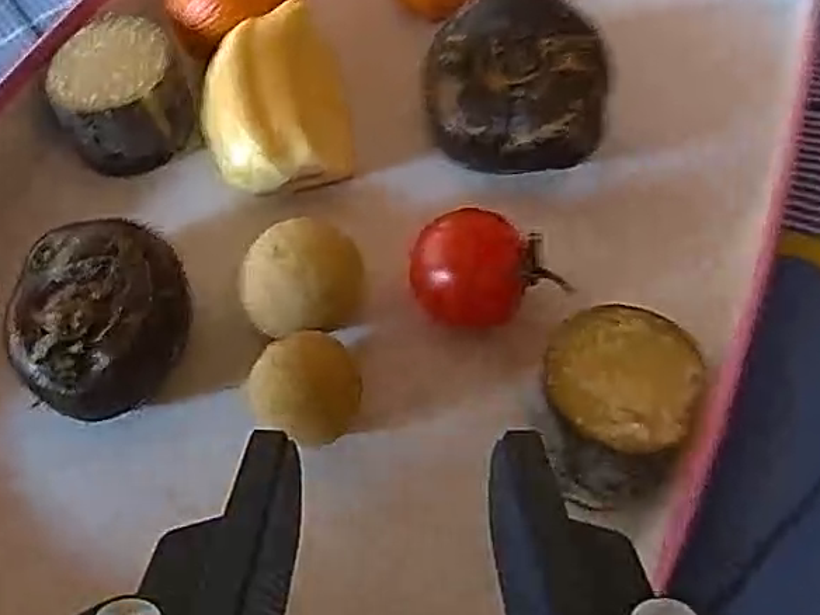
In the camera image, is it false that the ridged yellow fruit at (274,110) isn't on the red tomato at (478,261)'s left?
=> Yes
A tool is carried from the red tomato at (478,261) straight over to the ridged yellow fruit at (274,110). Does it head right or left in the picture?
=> Left
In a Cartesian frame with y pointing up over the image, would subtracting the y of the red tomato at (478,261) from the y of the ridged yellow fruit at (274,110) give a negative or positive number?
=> Positive
